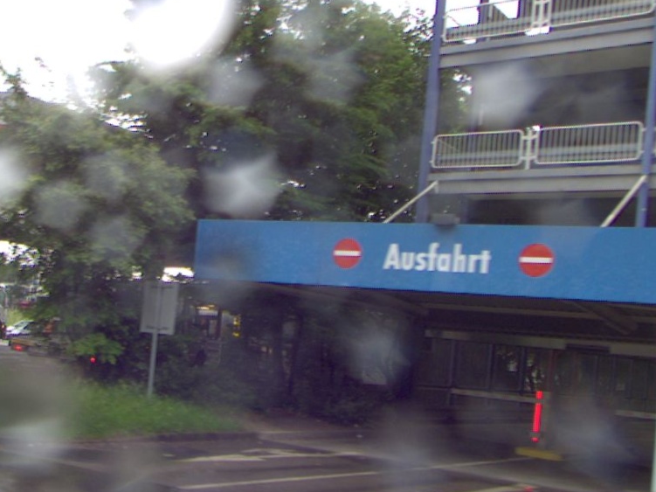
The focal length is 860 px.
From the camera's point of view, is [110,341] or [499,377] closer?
[110,341]

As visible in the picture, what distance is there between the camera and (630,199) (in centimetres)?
1869

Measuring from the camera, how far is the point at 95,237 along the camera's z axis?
13.4m

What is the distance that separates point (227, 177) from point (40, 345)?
5192 millimetres

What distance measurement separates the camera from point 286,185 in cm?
1951

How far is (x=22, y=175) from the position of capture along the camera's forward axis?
522 inches

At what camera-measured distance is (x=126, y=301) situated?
14.9 metres

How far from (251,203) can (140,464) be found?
7.97 m

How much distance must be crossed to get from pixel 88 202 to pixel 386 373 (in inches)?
616

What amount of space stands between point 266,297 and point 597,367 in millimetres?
20902

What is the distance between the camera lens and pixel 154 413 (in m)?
12.7

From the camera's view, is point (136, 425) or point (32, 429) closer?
point (32, 429)

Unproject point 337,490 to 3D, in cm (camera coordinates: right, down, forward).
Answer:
(11, 274, 1005)

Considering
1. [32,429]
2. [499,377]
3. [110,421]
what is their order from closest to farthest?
[32,429], [110,421], [499,377]

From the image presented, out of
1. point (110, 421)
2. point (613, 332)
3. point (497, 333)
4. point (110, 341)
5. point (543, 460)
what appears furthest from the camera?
point (497, 333)

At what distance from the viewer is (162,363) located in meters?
15.7

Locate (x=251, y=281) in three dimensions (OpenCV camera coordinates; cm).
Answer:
(-132, 57, 1478)

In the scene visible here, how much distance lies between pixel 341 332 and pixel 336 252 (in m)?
10.9

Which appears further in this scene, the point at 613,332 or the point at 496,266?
the point at 613,332

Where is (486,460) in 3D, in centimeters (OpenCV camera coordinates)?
(283, 377, 1629)

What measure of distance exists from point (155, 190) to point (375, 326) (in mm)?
13174

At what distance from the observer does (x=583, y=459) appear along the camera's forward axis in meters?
18.5

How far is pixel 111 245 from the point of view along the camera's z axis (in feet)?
43.7
